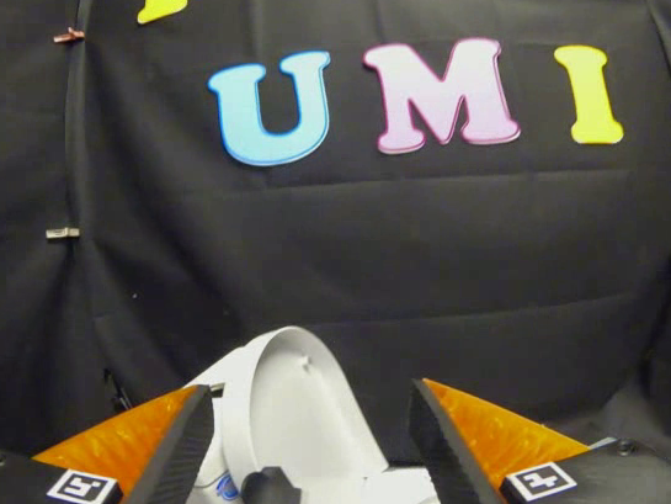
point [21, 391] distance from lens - 80 centimeters
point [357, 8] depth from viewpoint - 92 centimeters
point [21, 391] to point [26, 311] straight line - 27 centimeters
